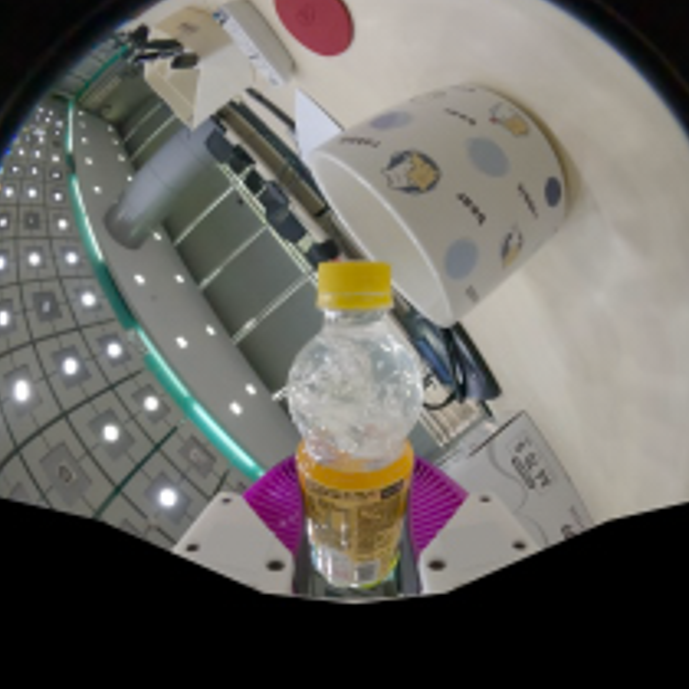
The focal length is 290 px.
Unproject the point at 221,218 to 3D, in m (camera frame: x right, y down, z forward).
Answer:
(-2.602, -2.638, 5.205)

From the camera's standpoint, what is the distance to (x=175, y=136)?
2.743m

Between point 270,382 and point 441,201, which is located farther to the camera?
point 270,382

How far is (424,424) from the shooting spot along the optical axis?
5061mm

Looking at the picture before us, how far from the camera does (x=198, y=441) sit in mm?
2752

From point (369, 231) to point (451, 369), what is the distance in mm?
343

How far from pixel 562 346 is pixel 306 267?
5.258 m

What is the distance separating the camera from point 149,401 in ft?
7.933

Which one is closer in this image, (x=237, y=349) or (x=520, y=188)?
(x=520, y=188)

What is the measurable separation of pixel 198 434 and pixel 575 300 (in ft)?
11.184

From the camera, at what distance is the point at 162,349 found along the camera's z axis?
3.136 metres

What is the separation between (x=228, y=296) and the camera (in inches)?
208.57

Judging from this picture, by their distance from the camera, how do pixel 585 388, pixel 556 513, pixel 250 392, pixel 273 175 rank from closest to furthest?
pixel 585 388 < pixel 556 513 < pixel 273 175 < pixel 250 392

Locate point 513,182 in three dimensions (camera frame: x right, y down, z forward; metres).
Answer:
(0.053, -0.052, 0.068)

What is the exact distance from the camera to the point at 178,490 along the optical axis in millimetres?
2008

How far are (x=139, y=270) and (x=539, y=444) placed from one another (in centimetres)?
495.3

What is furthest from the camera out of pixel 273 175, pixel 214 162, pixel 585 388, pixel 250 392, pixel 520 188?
pixel 250 392

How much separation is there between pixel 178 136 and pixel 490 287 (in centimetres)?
476.9

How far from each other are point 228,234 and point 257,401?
338.9cm

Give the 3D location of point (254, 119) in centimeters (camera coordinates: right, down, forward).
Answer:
(-59.1, -142.4, 132.1)

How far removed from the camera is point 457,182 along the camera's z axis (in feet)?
0.222

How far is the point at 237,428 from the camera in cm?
357.0

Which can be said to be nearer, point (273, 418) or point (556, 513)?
point (556, 513)
